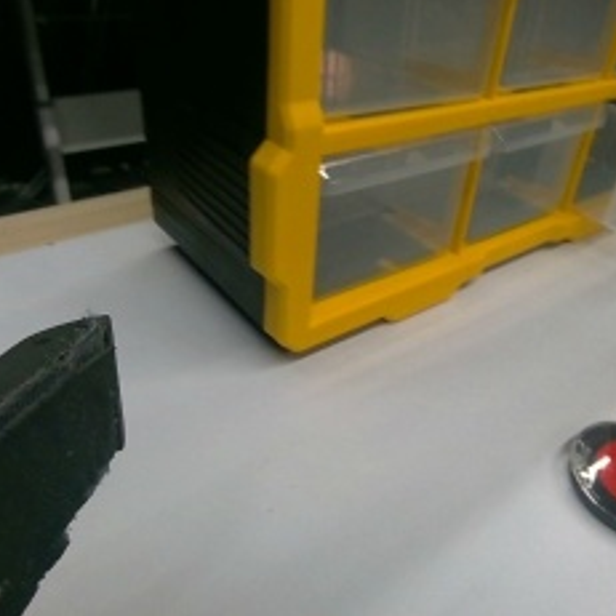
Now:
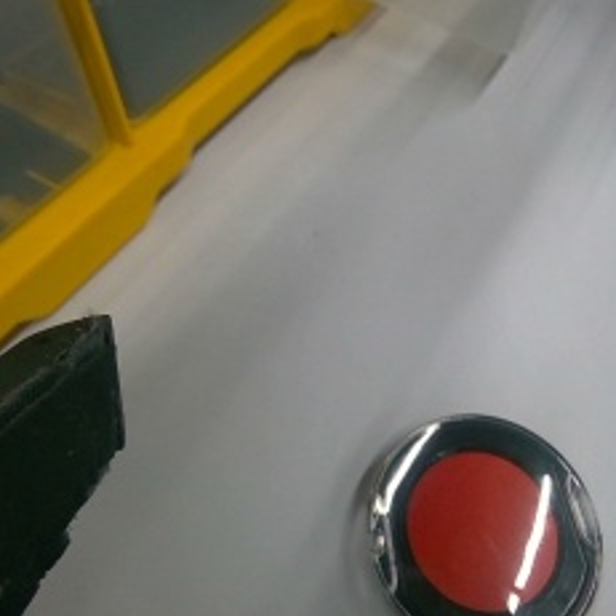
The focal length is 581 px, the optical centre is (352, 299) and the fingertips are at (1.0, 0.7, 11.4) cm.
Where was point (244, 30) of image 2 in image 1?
[523, 220]
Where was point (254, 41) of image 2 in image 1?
[526, 227]
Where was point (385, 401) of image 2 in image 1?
[580, 414]
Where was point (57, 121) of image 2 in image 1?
[420, 233]
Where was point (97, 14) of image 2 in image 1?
[477, 189]
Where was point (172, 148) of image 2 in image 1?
[476, 262]
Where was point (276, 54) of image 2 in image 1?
[537, 237]
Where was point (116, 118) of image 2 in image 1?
[457, 239]
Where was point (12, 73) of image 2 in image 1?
[402, 209]
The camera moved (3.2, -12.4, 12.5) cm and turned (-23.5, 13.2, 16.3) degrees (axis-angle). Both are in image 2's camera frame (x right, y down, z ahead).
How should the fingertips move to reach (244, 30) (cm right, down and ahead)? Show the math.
Match in image 1: (523, 220)
Lens distortion: small
With the camera's turn undone = (523, 220) rotated by (23.5, -13.2, -16.3) degrees = (331, -77)
Shift in y = -77 − 30 = -107 px
Pixels from centre = -77 − 299 = -376 px
Depth = (focal length × move down − pixels from centre × move ahead) / shift = (581 × (-12.4) − (-376) × 12.5) / (-107) = (-7204.4 − (-4700)) / (-107) = -2504.4 / (-107) = 23.4 cm
Right of the camera = (x − centre x) × depth / focal length = (244 − 352) × 23.4 / 581 = -4.3 cm
Down from the camera = (y − centre y) × depth / focal length = (30 − 299) × 23.4 / 581 = -10.8 cm
From the fingertips = (right, down, depth) − fingertips = (-4.3, -10.8, 23.4) − (1.0, 0.7, 11.4) = (-5.3, -11.5, 12.0) cm
Would closing now pinch that exact spot? no
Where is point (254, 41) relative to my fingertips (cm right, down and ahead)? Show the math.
Match in image 1: (526, 227)
Lens distortion: small
With the camera's turn undone = (526, 227) rotated by (23.5, -13.2, -16.3) degrees = (336, -68)
Shift in y = -68 − 41 = -109 px
Pixels from centre = -68 − 299 = -367 px
Depth = (focal length × move down − pixels from centre × move ahead) / shift = (581 × (-12.4) − (-367) × 12.5) / (-109) = (-7204.4 − (-4587.5)) / (-109) = -2616.9 / (-109) = 24.0 cm
Right of the camera = (x − centre x) × depth / focal length = (254 − 352) × 24.0 / 581 = -4.0 cm
Down from the camera = (y − centre y) × depth / focal length = (41 − 299) × 24.0 / 581 = -10.7 cm
From the fingertips = (right, down, depth) − fingertips = (-4.0, -10.7, 24.0) − (1.0, 0.7, 11.4) = (-5.0, -11.4, 12.6) cm
Would closing now pinch that exact spot? no
